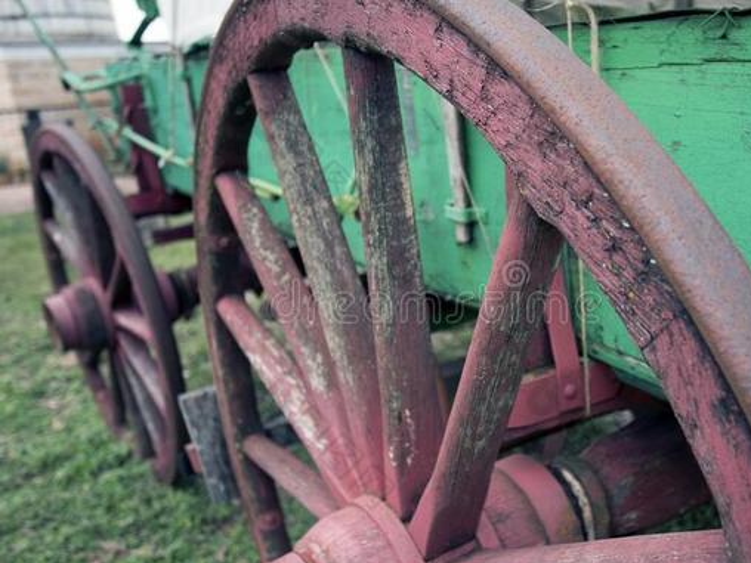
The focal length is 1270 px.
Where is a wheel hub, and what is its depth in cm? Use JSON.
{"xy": [79, 316], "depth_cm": 374.1}
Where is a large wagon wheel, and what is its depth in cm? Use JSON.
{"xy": [107, 296], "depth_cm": 374.8}
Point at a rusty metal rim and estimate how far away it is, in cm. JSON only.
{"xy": [133, 269], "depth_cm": 336.5}
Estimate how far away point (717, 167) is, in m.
2.15
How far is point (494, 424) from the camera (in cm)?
213.5
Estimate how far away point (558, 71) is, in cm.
186.9
